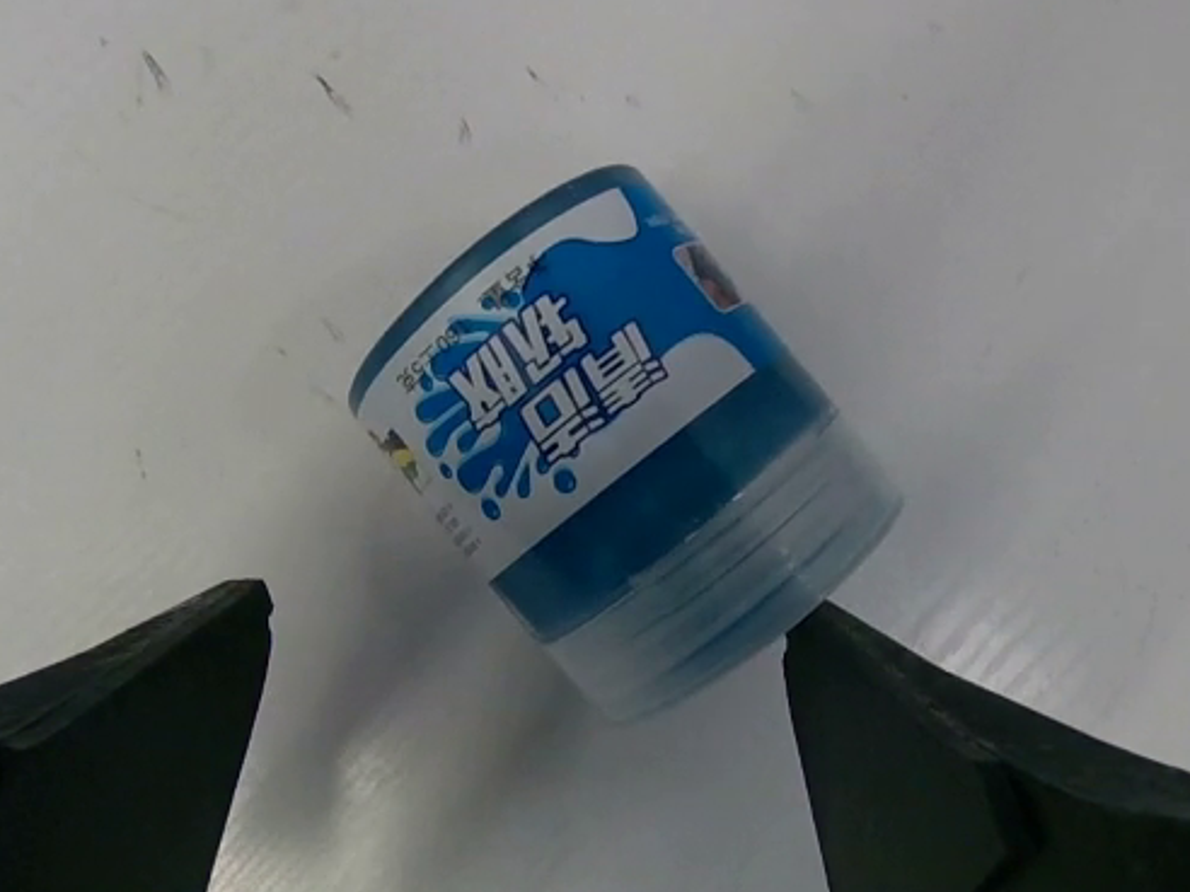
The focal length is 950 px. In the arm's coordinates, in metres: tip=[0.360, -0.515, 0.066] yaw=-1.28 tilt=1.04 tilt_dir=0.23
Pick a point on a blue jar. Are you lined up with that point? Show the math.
Blue jar: at (615, 438)
Where the gripper would land if it went straight down: (506, 622)
Gap right in the image ≈ 0.011 m
Gap up in the image ≈ 0.023 m
Image right, in the arm's axes = (cos(yaw), sin(yaw)) = (cos(-1.28), sin(-1.28)) = (0.287, -0.958)
Image up, in the arm's axes = (-sin(yaw), cos(yaw)) = (0.958, 0.287)
Move = gap right · image right + gap up · image up = 0.011 · (0.287, -0.958) + 0.023 · (0.958, 0.287) = (0.025, -0.004) m
Target = tip + move = (0.360, -0.515) + (0.025, -0.004) = (0.385, -0.519) m
Distance to move = √(0.025² + (-0.004)²) = 0.025 m
Lined up (within 0.02 m)? 0.025 ≥ 0.02, so no
